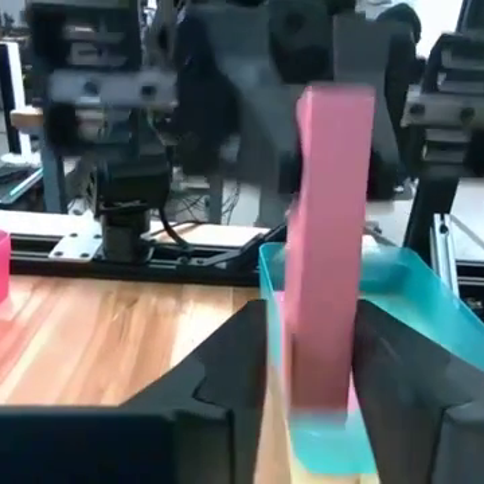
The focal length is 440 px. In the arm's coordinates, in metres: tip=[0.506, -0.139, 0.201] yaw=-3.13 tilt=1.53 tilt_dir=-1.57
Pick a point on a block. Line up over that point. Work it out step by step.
Block: at (323, 363)
Going straight down, the gripper lands at: (312, 322)
Gap right in the picture ≈ 0.001 m
Gap up in the picture ≈ -0.016 m
Picture right, in the arm's axes = (cos(yaw), sin(yaw)) = (cos(-3.13), sin(-3.13)) = (-1.000, -0.012)
Picture up, in the arm's axes = (-sin(yaw), cos(yaw)) = (0.012, -1.000)
Move = gap right × picture right + gap up × picture up = 0.001 × (-1.000, -0.012) + (-0.016) × (0.012, -1.000) = (-0.001, 0.016) m
Goal = tip + move = (0.506, -0.139) + (-0.001, 0.016) = (0.505, -0.123) m
Length of the move = √((-0.001)² + 0.016²) = 0.016 m
Lined up before moving (within 0.02 m)? 0.016 < 0.02, so yes
